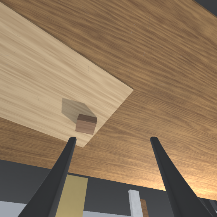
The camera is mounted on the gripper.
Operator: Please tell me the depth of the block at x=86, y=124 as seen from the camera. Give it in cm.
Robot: 24.0 centimetres
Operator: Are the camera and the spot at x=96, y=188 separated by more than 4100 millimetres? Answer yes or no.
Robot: No
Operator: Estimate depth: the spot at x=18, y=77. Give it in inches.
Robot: 7.9 inches
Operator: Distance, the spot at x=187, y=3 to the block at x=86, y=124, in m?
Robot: 0.249 metres
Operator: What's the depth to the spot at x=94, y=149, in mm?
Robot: 334 millimetres
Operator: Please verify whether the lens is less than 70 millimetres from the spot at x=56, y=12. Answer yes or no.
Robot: No
